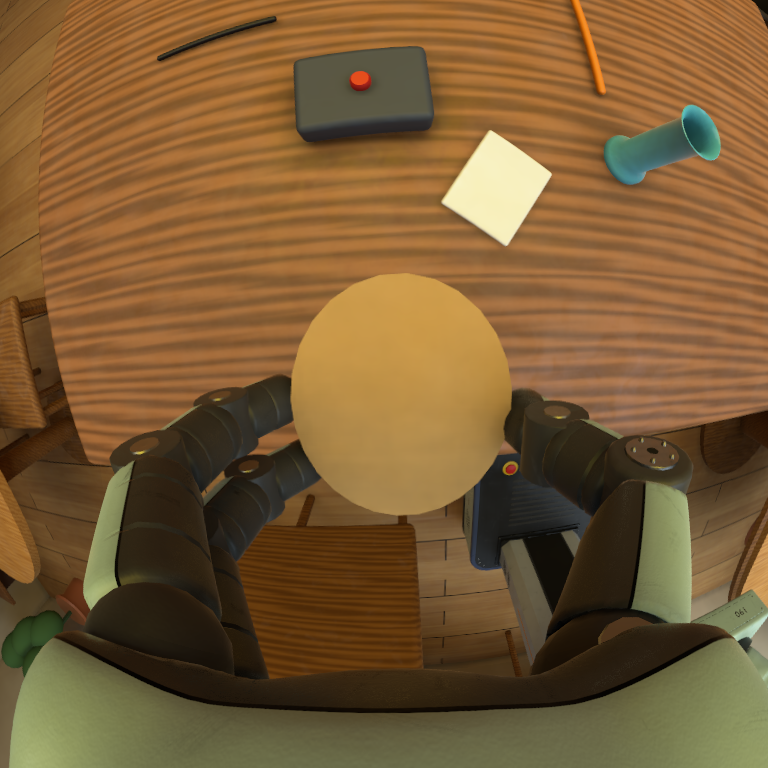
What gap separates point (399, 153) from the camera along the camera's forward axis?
0.32 meters

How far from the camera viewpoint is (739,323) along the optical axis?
1.134 feet

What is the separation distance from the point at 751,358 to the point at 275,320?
2.230ft

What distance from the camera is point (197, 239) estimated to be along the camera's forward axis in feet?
1.13

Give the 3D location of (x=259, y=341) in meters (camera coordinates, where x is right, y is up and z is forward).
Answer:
(-0.135, 0.046, 0.379)

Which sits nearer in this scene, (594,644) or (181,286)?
(594,644)

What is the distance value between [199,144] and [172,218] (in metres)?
0.09

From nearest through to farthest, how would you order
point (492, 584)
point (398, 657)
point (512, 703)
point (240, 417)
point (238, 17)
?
point (512, 703)
point (240, 417)
point (238, 17)
point (398, 657)
point (492, 584)

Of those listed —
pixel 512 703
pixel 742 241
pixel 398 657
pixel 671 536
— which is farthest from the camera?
pixel 398 657

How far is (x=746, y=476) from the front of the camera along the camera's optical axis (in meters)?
1.34

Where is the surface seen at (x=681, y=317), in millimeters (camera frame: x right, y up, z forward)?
(376, 84, 351)

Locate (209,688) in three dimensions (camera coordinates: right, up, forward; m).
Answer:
(-0.019, -0.033, 0.027)

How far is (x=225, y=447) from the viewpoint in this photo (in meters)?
0.11

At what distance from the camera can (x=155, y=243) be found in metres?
0.34

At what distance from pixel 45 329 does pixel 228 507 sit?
191.5 centimetres

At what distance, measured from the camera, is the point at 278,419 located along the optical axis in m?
0.14

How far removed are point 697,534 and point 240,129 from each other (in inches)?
101.23

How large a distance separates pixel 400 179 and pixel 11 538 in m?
1.48

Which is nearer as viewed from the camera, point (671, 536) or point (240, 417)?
point (671, 536)

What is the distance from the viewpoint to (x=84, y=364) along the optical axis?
394 mm

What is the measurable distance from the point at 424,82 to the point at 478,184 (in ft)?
0.38

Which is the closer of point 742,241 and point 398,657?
point 742,241

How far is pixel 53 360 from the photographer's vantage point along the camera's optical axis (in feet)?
4.08
